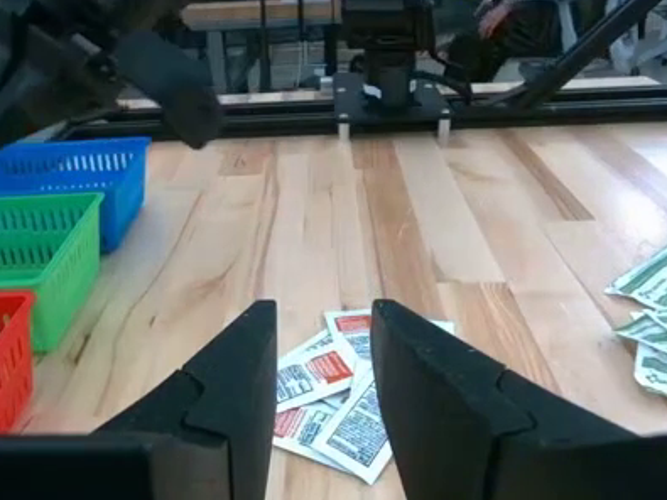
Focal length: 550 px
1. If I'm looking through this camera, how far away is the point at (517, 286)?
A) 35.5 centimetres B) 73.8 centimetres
A)
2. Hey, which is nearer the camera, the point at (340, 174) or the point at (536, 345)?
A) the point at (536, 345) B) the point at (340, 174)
A)
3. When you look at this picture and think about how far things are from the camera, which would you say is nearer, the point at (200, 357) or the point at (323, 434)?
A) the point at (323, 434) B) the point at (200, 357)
B)
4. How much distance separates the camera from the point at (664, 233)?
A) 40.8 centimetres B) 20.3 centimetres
A)
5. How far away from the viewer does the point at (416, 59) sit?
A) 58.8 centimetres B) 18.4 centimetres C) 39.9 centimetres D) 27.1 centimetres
A)
